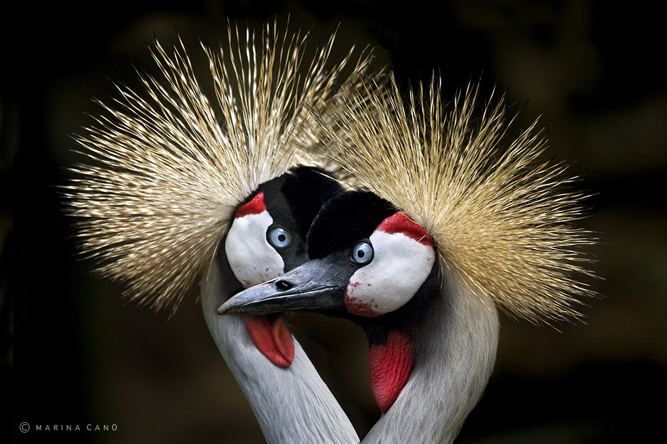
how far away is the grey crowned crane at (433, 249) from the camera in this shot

approx. 14.5 in

